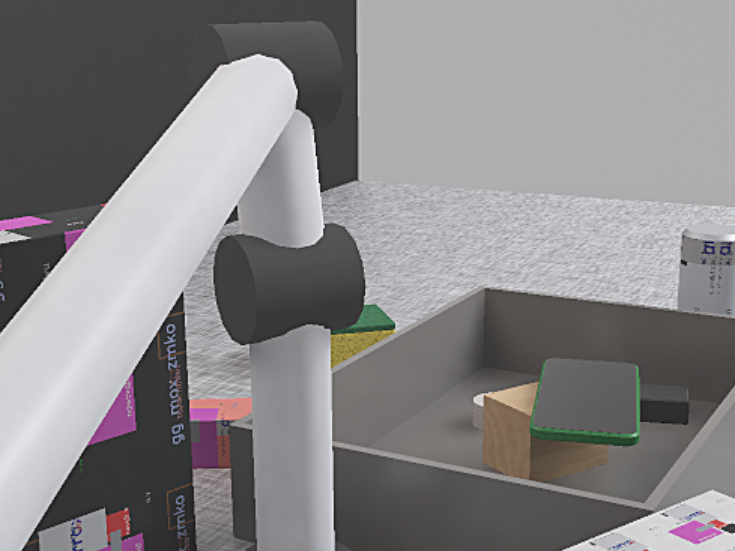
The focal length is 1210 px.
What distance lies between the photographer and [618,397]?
0.809 m

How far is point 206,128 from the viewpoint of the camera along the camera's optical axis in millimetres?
496

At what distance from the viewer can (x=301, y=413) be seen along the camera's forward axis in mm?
600

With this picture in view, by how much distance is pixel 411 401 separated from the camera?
937 millimetres

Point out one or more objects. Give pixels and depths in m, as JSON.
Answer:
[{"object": "phone", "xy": [586, 403], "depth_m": 0.798}]

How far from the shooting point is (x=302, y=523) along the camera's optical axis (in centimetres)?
61.4

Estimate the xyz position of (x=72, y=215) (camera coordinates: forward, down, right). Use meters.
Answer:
(0.666, -0.033, -0.163)

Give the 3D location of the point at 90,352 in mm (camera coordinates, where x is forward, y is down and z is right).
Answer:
(368, 23, -85)

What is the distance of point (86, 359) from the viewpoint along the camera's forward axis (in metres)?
0.365

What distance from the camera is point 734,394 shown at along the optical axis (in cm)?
77.4

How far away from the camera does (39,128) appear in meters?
1.339
